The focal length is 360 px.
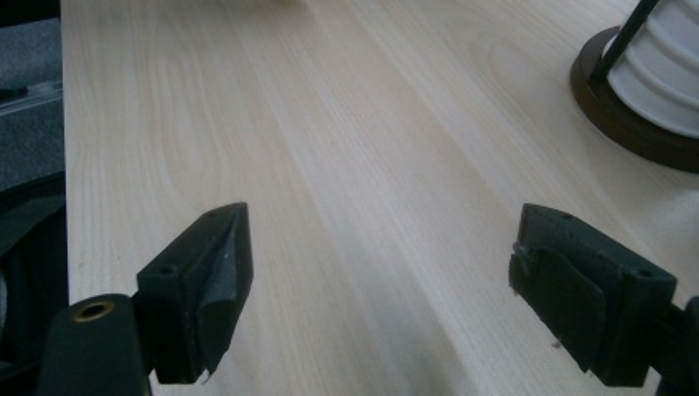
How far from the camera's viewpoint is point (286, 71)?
0.721 ft

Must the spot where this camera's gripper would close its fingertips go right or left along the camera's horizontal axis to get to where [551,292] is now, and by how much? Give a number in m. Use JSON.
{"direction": "right", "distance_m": 0.037}

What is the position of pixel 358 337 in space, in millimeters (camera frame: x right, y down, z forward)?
(4, 54, 139)

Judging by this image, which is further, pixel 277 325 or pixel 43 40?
pixel 43 40

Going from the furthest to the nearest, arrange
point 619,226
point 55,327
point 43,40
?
point 43,40 → point 619,226 → point 55,327

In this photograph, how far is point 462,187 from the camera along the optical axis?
0.175 m

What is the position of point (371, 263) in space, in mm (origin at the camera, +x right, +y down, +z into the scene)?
(10, 28, 155)

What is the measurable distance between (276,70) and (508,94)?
140 mm

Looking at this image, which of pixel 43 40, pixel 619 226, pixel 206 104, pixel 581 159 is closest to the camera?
pixel 619 226

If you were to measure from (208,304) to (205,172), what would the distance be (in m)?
0.126

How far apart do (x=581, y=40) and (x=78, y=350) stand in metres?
0.293

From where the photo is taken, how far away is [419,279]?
0.495ft

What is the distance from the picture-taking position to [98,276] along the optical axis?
152 mm

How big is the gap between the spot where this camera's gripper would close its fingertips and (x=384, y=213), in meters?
0.056

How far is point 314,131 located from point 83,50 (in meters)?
0.169

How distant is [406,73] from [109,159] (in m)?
0.172

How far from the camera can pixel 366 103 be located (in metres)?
0.205

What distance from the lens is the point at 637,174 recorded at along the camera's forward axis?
7.00 inches

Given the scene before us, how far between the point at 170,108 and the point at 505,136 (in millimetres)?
187

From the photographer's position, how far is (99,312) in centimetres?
6.2

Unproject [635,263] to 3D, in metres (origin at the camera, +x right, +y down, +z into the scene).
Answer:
(0.053, 0.012, 0.066)

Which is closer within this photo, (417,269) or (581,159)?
(417,269)

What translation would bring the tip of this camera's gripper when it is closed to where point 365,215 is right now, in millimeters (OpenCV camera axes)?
(-1, 2, 55)

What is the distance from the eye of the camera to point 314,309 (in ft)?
0.476

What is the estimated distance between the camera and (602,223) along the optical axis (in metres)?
0.163

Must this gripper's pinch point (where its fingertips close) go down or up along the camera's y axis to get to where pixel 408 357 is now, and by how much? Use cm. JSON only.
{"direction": "down", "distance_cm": 5.4}
